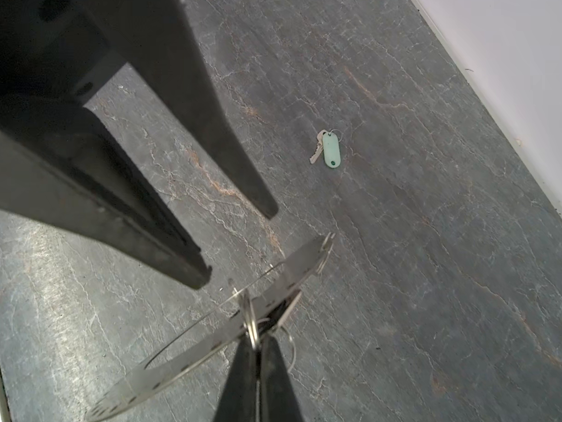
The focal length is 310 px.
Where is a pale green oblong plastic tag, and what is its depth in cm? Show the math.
Pixel: (331, 142)
Opposite edges: (329, 131), (333, 168)
Apparent span = sqrt((333 - 329)**2 + (168 - 131)**2) = 37 px
True span ~ 4.8 cm
Distance = focal length * true span / apparent span = 310 * 4.8 / 37 = 40.2 cm
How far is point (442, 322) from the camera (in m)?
0.377
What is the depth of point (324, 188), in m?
0.407
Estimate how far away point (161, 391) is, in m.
0.306
